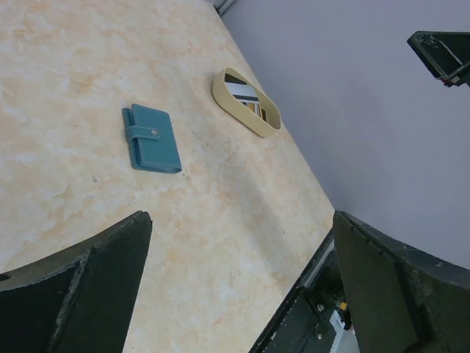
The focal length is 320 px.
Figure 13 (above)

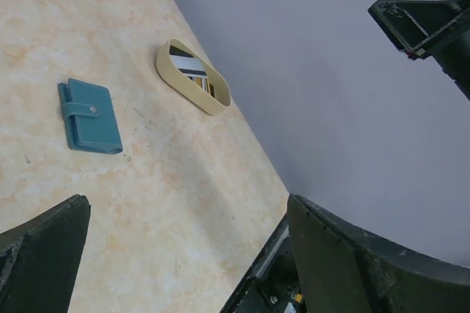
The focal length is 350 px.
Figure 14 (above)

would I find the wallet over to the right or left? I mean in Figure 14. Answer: left
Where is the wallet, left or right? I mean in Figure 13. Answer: left
